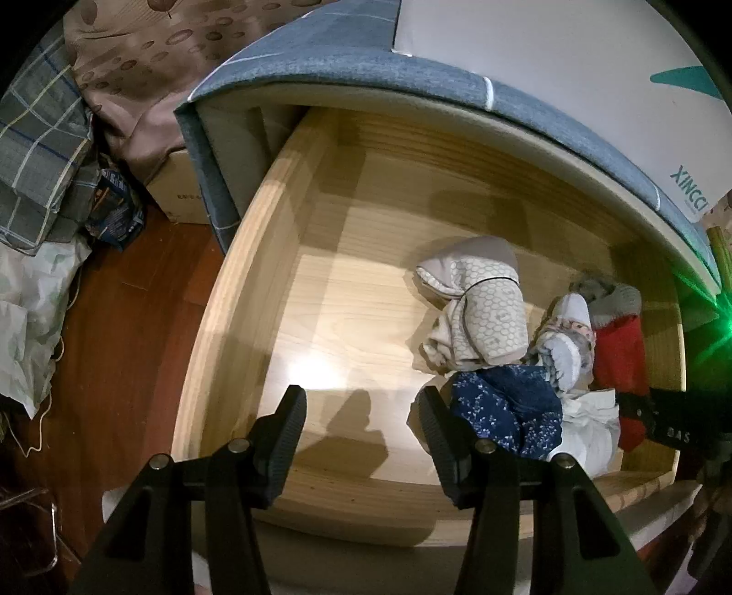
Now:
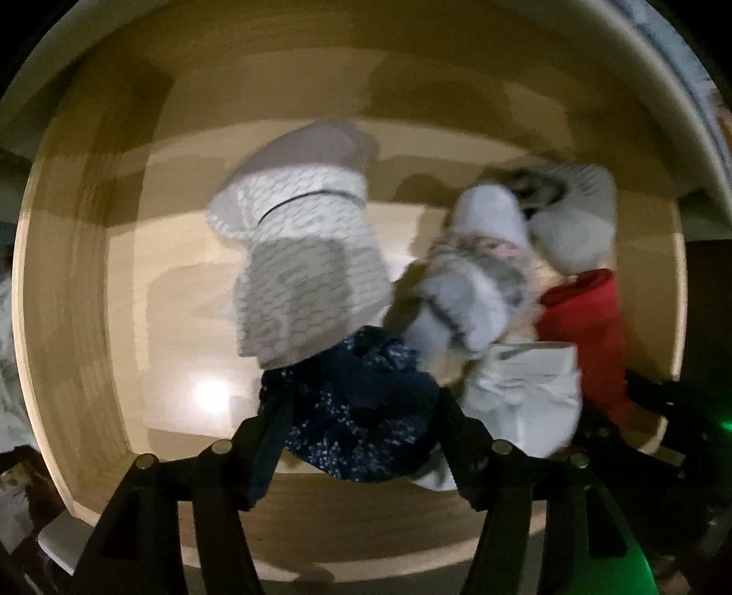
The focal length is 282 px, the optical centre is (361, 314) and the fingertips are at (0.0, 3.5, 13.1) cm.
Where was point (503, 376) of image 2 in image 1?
[574, 410]
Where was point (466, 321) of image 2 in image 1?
[562, 369]
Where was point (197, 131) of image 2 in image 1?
[393, 206]
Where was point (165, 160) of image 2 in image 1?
[364, 216]
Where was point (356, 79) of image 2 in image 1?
[490, 208]
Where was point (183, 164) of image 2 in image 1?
[381, 226]
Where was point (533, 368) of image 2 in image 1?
[592, 404]
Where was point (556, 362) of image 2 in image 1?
[605, 400]
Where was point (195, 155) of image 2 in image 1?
[391, 223]
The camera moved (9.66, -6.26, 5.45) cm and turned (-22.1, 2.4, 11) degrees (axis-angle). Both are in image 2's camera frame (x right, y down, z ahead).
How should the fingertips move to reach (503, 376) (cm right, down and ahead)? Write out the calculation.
Same point in image 1: (574, 410)
Lens distortion: too large to triangulate
Depth ≈ 14.2 cm
Right of the camera ≈ 8.0 cm
Down from the camera ≈ 3.5 cm
Offset = (right, down, depth) - fingertips = (8.0, 3.5, 14.2) - (0.0, 3.5, 13.1) = (8.0, 0.0, 1.1) cm
Would the fingertips close on that exact spot? no
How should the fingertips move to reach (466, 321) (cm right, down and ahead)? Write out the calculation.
Same point in image 1: (562, 369)
Lens distortion: significant, but it mostly cancels in the depth
Corrected for the turn = (562, 369) rotated by (22.1, -2.4, -11) degrees = (546, 221)
Shift in y = 221 - 321 = -100 px
Pixels from centre = 221 - 314 = -93 px
Depth = (focal length * move down - pixels from centre * move ahead) / shift = (282 * (-6.26) - (-93) * 5.45) / (-100) = (-1765.32 - (-506.85)) / (-100) = -1258.47 / (-100) = 12.6 cm
Right of the camera ≈ 4.9 cm
Down from the camera ≈ 0.4 cm
Offset = (right, down, depth) - fingertips = (4.9, 0.4, 12.6) - (0.0, 3.5, 13.1) = (4.9, -3.1, -0.5) cm
Would the fingertips close on that exact spot? no
